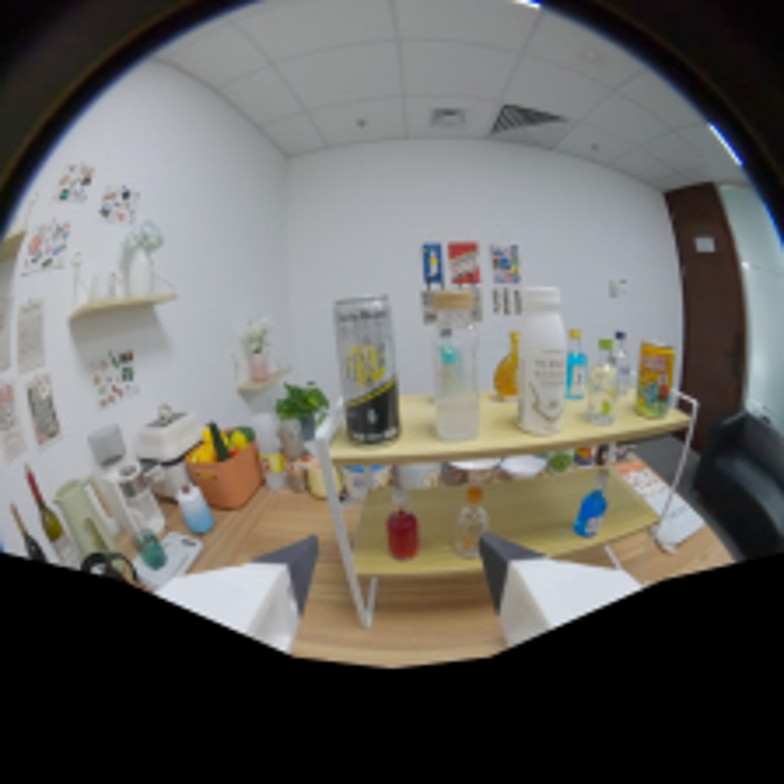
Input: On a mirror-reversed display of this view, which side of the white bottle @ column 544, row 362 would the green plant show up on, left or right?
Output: right
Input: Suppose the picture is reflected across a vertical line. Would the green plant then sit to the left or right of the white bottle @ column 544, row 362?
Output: right
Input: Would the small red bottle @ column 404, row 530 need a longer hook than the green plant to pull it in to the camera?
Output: no
